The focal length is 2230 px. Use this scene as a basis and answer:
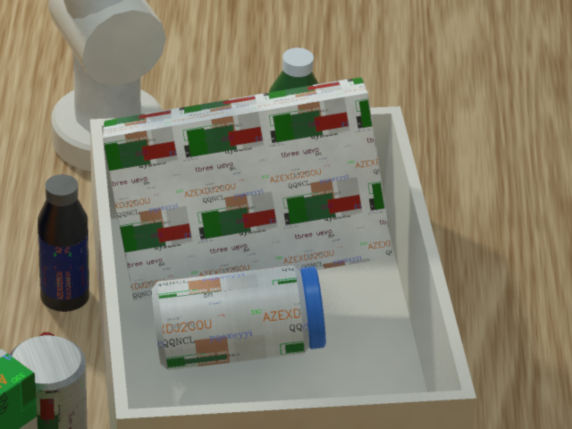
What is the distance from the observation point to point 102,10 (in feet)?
7.033

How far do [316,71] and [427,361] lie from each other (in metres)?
0.486

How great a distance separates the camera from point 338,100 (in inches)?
78.57

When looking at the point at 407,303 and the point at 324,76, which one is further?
the point at 324,76

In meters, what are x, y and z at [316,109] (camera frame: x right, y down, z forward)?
(0.028, -0.094, 1.997)

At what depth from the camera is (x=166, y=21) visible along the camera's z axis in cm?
245.9

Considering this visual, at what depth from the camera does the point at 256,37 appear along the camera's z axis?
8.018ft

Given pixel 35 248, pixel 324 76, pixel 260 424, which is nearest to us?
pixel 260 424

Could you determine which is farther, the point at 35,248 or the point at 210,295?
the point at 35,248

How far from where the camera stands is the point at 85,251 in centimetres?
206.4

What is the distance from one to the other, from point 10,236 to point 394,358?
0.402m

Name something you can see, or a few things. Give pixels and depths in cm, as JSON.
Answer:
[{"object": "bottle", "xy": [63, 246], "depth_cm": 204.2}]

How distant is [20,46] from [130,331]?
0.468m

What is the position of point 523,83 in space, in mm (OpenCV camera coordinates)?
(255, -141, 2399)

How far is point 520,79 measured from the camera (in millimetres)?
2404

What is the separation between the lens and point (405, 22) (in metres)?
2.476

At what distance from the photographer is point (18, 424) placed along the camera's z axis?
180.3cm

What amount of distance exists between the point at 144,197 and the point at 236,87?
1.274ft
